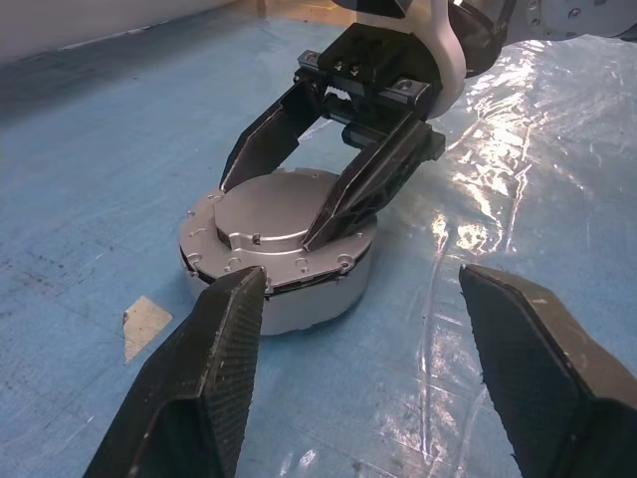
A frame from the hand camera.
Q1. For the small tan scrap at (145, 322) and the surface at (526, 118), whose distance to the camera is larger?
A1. The surface at (526, 118).

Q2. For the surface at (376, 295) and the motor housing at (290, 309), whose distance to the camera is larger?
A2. The surface at (376, 295).

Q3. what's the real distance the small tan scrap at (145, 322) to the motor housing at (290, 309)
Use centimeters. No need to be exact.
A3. Approximately 8 centimeters.

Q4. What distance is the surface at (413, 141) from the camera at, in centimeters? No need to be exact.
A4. Approximately 17 centimeters.

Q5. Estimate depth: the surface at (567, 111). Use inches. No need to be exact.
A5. Approximately 15 inches.

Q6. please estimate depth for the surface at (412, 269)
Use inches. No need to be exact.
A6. Approximately 9 inches.

